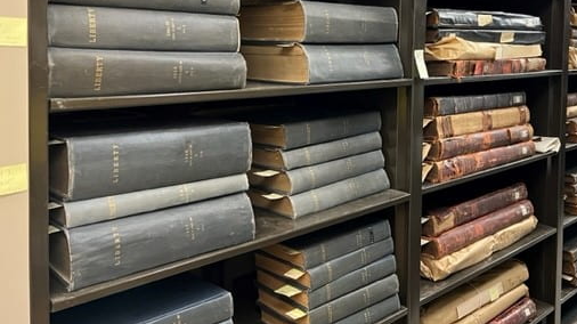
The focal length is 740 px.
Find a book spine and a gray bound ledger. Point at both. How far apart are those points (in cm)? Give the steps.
Book spine: pixel (139, 72), depth: about 113.6 cm
Gray bound ledger: pixel (148, 241), depth: about 115.7 cm
Gap in the image plane: about 26.5 cm
Depth gap = 115.7 - 113.6 = 2.1 cm
Distance = sqrt(gap in the image plane^2 + depth gap^2) = sqrt(26.5^2 + 2.1^2) = 26.6 cm
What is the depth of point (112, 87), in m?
1.107
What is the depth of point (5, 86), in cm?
98.7
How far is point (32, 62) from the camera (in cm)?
100.8
